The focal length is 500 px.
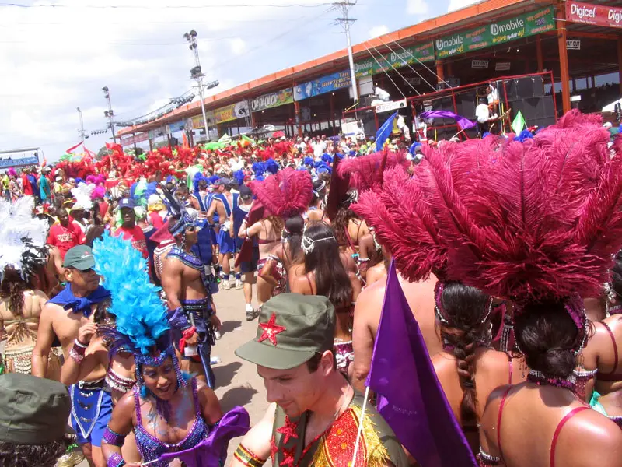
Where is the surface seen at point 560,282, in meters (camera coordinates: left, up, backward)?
(-0.76, -0.15, -1.54)

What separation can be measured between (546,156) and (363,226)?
353 centimetres

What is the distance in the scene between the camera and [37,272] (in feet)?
13.9

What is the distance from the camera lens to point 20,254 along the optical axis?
13.5 ft

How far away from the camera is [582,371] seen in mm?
2369

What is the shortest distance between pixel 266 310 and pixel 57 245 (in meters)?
6.64

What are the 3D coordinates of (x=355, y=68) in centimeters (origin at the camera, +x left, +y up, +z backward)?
(-225, 827, -2530)

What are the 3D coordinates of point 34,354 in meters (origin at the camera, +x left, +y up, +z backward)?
(1.97, -0.86, -3.59)

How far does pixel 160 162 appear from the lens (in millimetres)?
13758

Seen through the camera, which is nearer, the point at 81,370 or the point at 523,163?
the point at 523,163

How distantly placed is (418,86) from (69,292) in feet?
86.3

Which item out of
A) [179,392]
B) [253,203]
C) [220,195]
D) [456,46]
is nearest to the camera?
[179,392]

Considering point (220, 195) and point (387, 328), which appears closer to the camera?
point (387, 328)

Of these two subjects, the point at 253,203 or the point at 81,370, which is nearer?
the point at 81,370

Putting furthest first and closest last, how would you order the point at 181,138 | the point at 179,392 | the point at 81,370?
the point at 181,138
the point at 81,370
the point at 179,392

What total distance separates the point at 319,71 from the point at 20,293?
26.0 m

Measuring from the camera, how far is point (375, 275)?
145 inches

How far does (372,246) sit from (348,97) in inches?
1232

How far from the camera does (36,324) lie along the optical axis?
398 centimetres

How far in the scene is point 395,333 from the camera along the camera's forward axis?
1.88 meters

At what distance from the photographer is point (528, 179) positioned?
151cm

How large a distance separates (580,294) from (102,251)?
8.42 feet

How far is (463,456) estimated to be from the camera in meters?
1.80
